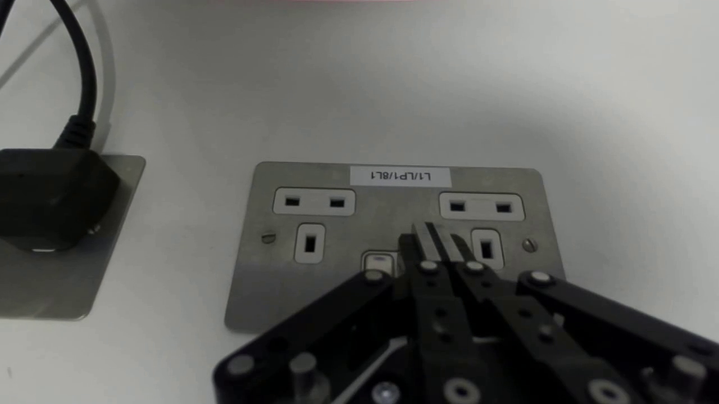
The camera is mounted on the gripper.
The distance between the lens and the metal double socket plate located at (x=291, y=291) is 16.8cm.
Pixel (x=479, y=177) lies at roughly 19.5cm from the camera.
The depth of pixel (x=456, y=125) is 21.3cm.
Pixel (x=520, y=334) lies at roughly 8.8cm from the camera.
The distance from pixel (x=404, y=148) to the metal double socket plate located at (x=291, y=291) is 9.4cm.
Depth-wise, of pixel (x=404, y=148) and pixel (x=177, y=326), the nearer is pixel (x=177, y=326).
